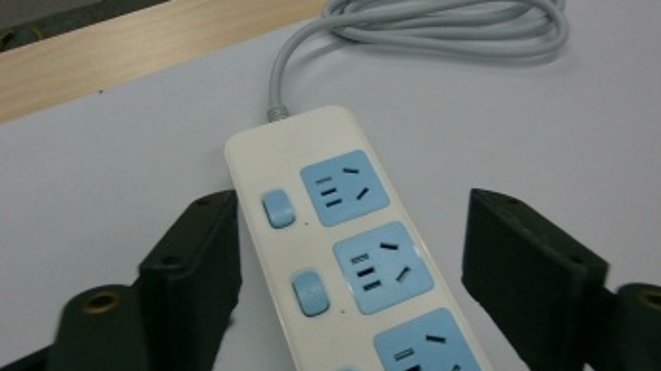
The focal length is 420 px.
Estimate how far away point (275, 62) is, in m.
0.257
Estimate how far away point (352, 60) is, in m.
0.285
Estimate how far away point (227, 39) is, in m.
0.327
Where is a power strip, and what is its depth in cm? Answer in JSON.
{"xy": [391, 358], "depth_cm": 16.0}
